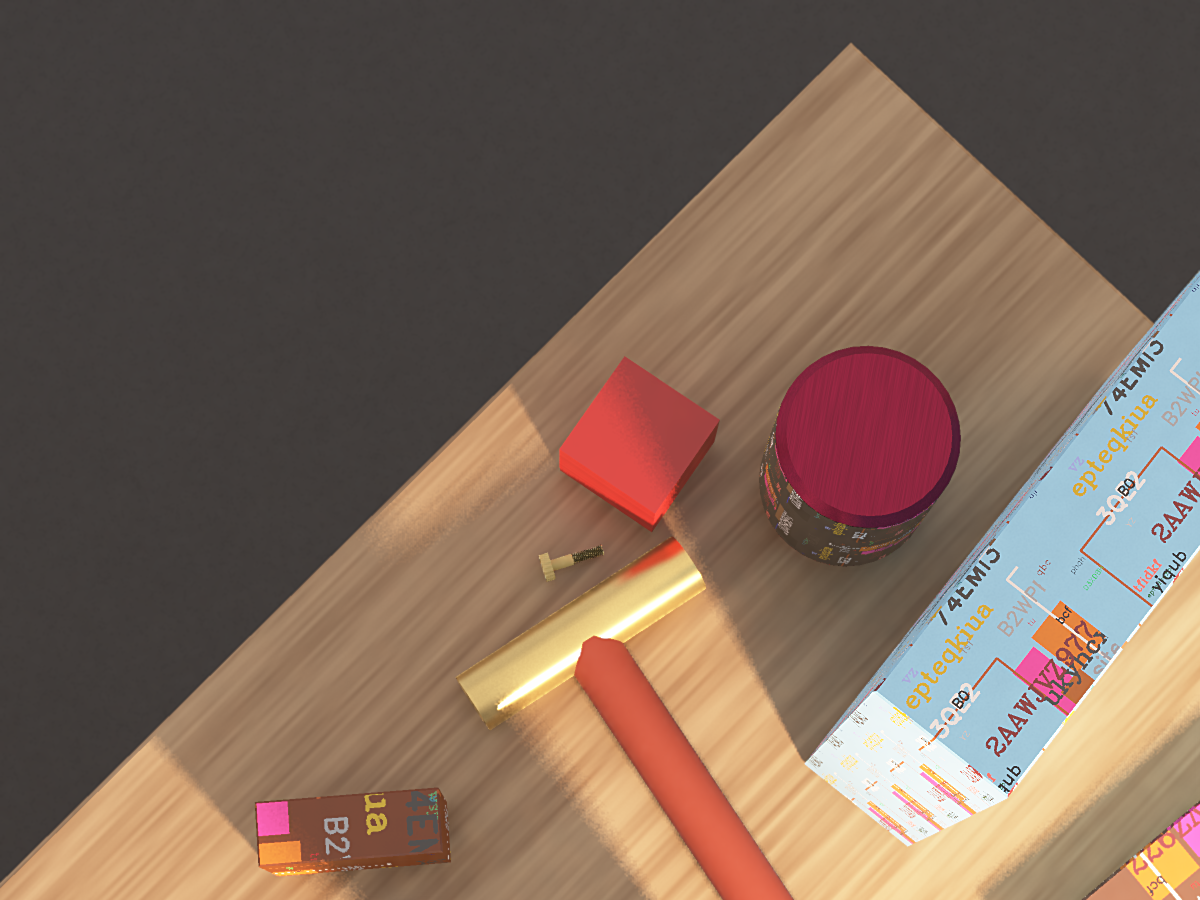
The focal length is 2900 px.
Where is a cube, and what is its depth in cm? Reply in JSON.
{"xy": [638, 444], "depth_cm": 121.4}
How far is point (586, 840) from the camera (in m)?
1.231
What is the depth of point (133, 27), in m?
2.268
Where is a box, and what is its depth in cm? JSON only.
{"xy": [352, 832], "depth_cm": 114.9}
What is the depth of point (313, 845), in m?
1.148
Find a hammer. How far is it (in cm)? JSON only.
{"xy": [631, 707], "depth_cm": 121.6}
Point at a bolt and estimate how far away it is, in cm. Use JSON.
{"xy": [566, 561], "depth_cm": 124.5}
